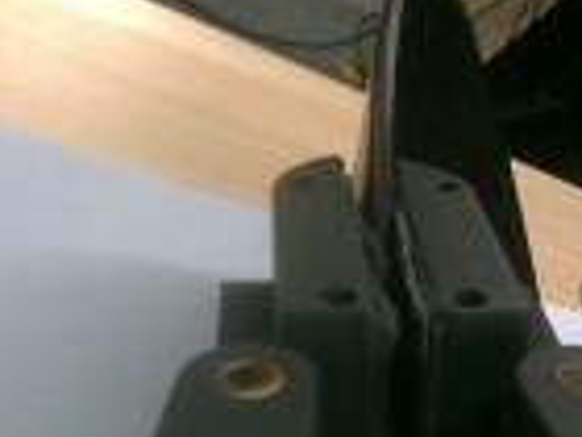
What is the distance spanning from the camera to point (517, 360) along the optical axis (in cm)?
7.9

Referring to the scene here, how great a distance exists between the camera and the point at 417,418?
3.25 inches

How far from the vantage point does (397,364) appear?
0.287ft

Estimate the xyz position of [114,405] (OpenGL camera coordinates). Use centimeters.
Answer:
(-4.3, -4.5, -22.2)

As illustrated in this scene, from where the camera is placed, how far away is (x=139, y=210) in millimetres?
260

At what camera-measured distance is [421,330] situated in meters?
0.082

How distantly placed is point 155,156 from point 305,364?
0.242 meters

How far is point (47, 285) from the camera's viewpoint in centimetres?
22.7

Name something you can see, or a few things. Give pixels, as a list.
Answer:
- plate (426,97)

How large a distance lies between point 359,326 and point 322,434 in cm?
1.1

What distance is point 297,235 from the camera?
0.317 ft

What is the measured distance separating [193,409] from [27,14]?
0.263 m

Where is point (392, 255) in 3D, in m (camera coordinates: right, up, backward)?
(0.011, -0.004, -0.099)

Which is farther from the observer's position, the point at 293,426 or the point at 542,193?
the point at 542,193

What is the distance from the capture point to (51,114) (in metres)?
0.288

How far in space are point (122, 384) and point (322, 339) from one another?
0.511ft

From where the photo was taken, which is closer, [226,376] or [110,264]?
[226,376]

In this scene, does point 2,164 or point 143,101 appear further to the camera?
point 143,101
